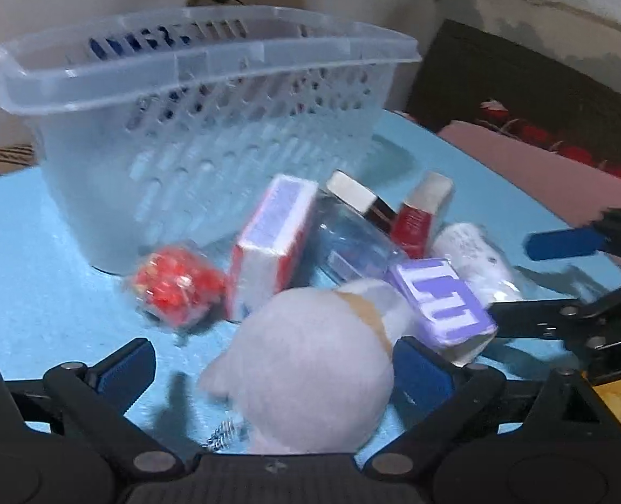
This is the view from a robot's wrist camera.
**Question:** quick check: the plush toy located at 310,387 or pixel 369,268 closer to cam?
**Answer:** the plush toy located at 310,387

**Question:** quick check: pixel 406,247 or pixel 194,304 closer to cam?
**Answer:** pixel 194,304

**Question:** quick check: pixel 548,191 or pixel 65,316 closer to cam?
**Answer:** pixel 65,316

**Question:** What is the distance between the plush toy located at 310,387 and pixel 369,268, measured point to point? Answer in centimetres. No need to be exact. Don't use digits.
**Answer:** ten centimetres

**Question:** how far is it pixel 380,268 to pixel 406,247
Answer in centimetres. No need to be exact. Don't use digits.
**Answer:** three centimetres

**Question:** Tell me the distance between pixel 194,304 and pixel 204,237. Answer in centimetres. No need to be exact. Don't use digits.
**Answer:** seven centimetres

